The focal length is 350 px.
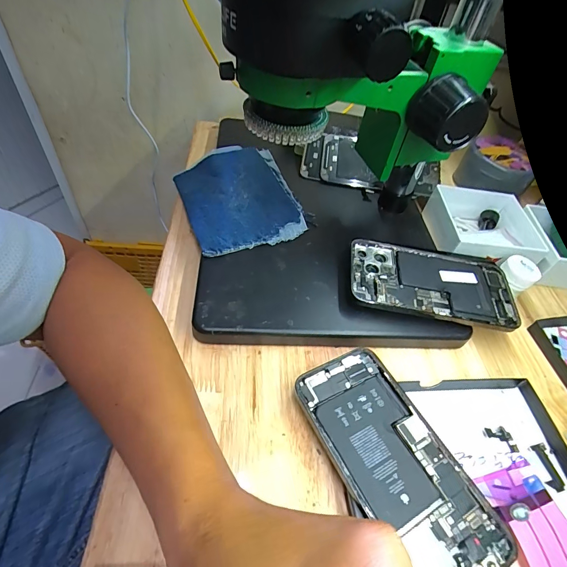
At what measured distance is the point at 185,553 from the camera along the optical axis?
0.14 metres

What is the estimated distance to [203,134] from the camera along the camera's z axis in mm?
512

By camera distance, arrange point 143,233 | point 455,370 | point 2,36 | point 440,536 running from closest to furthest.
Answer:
point 440,536 < point 455,370 < point 2,36 < point 143,233

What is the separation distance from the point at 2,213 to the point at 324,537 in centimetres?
27.1

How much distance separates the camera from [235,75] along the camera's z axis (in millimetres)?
263

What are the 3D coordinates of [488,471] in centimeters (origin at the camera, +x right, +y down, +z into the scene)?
(15.5, 14.2, 26.5)

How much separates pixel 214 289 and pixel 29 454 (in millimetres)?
243

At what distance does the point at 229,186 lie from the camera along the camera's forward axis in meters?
0.40

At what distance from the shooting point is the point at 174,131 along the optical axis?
2.035 feet

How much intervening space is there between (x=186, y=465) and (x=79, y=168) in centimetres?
70.6

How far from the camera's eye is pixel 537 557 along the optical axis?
225mm

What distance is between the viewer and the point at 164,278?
0.34 meters

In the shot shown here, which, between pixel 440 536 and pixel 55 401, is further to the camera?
pixel 55 401

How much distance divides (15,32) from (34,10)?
8.0 cm

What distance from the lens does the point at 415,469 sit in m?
0.24

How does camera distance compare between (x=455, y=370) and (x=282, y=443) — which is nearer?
(x=282, y=443)

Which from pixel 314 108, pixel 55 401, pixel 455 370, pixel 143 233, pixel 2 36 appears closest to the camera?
pixel 314 108

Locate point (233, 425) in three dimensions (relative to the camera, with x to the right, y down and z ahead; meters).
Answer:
(-0.038, 0.108, 0.267)

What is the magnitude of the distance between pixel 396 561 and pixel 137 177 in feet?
2.43

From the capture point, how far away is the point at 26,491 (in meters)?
0.33

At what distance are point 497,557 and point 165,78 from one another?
0.69 meters

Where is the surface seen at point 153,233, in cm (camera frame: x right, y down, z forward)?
(-29.3, -11.4, 79.2)

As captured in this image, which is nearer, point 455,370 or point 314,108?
point 314,108
